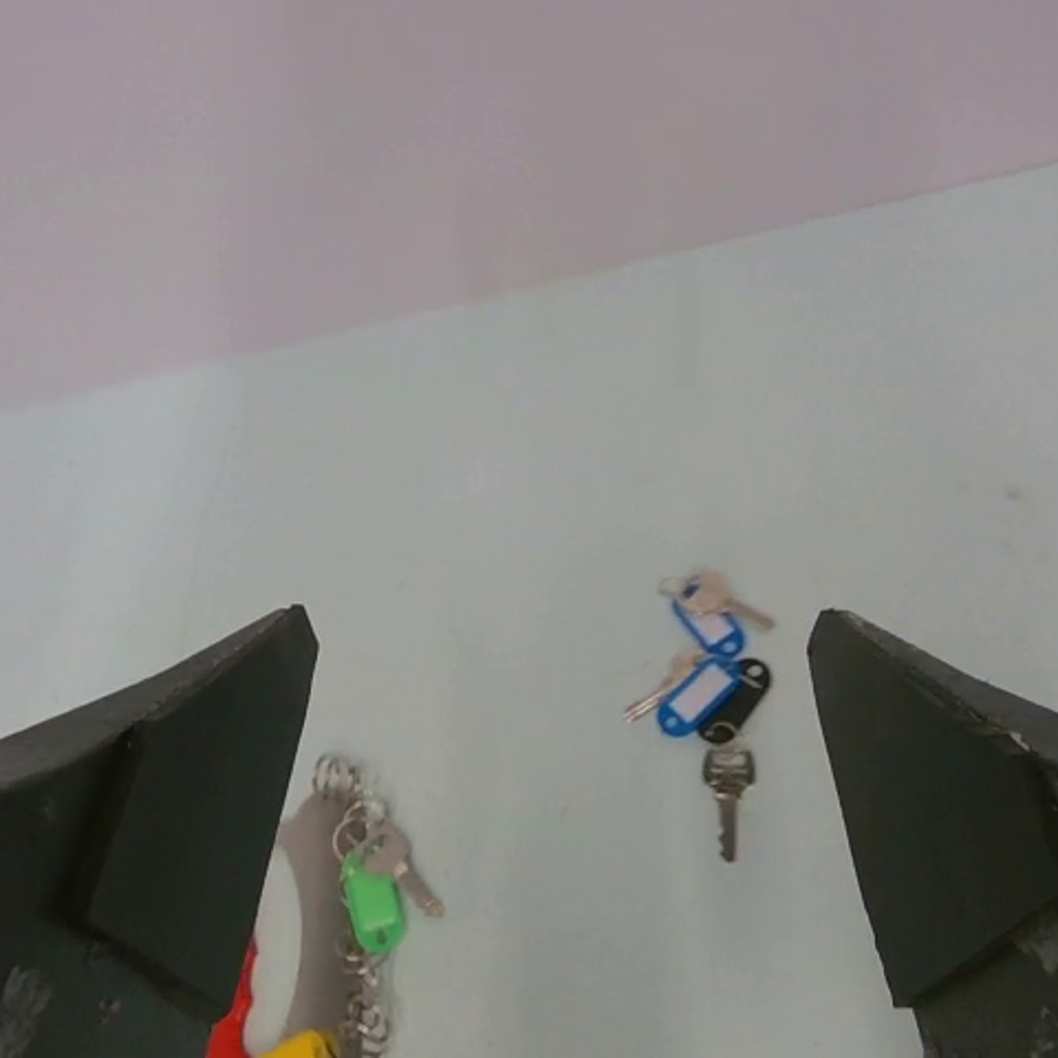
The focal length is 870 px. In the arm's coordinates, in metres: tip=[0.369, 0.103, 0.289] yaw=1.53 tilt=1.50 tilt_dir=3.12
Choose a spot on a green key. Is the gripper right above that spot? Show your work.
Green key: at (373, 893)
Going straight down, the gripper lands at: (766, 927)
Error right in the picture ~ -0.188 m
Error up in the picture ~ 0.024 m
Picture right, in the arm's axes = (cos(yaw), sin(yaw)) = (cos(1.53), sin(1.53)) = (0.041, 0.999)
Picture up, in the arm's axes = (-sin(yaw), cos(yaw)) = (-0.999, 0.041)
Move = error right * picture right + error up * picture up = -0.188 * (0.041, 0.999) + 0.024 * (-0.999, 0.041) = (-0.032, -0.187) m
Goal = tip + move = (0.369, 0.103) + (-0.032, -0.187) = (0.337, -0.084) m
Distance to move = sqrt((-0.032)**2 + (-0.187)**2) = 0.190 m
Lined up (within 0.02 m)? 0.190 >= 0.02, so no
